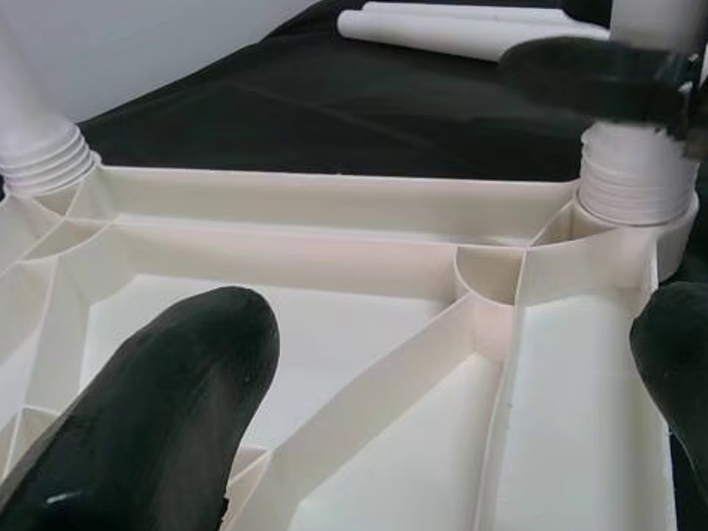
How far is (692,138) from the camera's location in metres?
0.197

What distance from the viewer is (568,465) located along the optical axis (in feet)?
0.615

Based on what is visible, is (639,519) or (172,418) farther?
(639,519)

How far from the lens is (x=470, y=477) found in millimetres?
194

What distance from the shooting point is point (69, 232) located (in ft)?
1.041

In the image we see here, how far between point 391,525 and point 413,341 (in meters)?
0.064

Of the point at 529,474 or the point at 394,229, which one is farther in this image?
the point at 394,229

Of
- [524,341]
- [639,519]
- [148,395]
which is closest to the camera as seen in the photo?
[148,395]

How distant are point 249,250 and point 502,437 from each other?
0.144m

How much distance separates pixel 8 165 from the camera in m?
0.332

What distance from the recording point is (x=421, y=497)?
19.3cm

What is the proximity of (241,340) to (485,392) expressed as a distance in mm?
152

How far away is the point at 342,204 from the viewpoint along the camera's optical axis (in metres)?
0.284

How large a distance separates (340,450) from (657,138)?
0.164 metres

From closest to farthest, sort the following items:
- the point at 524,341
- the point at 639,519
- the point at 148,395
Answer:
the point at 148,395 → the point at 639,519 → the point at 524,341

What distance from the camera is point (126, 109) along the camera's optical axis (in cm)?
55.7

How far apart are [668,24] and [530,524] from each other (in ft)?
0.557

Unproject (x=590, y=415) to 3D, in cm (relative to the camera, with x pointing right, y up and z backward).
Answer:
(8.1, -5.1, -20.0)

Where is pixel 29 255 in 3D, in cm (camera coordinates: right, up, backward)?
(-15.4, 0.5, -30.1)

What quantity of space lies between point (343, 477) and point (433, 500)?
1.29 inches

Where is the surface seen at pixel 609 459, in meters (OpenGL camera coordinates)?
(0.081, -0.062, -0.186)

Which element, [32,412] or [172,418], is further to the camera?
[32,412]

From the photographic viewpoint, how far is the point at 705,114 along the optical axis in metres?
0.190
